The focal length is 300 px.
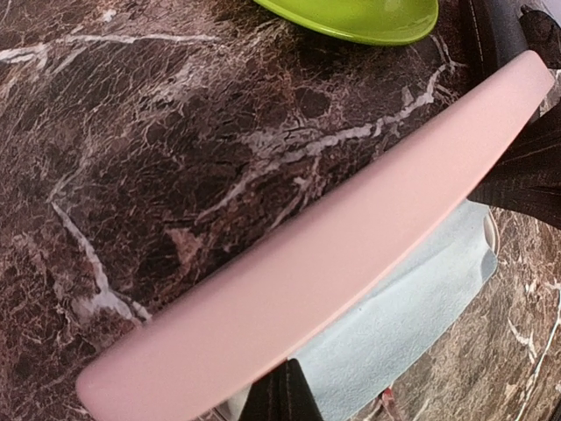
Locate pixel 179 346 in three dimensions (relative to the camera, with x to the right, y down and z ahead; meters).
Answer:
(-0.013, 0.019, 0.037)

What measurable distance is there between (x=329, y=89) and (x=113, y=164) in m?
0.10

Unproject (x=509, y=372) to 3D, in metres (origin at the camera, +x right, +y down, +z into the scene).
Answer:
(0.171, 0.116, 0.148)

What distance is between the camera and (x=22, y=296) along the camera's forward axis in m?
0.10

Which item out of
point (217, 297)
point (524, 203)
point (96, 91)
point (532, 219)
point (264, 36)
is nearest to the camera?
point (217, 297)

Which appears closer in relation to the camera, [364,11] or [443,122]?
[443,122]

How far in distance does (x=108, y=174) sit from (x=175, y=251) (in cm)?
4.3

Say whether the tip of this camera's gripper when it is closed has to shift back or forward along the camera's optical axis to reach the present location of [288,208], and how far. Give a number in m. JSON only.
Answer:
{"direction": "forward", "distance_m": 0.034}

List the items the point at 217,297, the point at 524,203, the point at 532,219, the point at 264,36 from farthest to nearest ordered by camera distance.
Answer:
the point at 532,219, the point at 264,36, the point at 524,203, the point at 217,297

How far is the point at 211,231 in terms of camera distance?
11.8 centimetres

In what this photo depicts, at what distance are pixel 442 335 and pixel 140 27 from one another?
22.5 cm

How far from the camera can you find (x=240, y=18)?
0.13m

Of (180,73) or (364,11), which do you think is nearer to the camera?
(180,73)

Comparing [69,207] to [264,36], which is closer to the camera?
[69,207]

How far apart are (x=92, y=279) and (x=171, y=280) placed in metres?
0.03

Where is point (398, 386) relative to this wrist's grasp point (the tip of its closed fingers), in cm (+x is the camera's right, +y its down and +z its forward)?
(6.2, 3.6, 3.6)

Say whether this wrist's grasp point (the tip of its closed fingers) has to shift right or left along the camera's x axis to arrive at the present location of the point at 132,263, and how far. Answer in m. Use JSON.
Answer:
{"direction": "left", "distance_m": 0.058}

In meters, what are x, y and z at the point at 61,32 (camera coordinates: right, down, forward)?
(-0.111, -0.094, 0.111)

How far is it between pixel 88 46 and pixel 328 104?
124 mm

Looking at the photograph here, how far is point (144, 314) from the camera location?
0.11 meters

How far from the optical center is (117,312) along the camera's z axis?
106mm

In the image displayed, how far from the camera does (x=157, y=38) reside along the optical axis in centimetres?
12.2

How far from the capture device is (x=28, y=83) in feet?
0.34

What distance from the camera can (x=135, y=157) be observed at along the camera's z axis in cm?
11.5

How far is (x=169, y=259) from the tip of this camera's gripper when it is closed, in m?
0.06

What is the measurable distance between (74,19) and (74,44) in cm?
1.9

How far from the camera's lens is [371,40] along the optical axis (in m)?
0.12
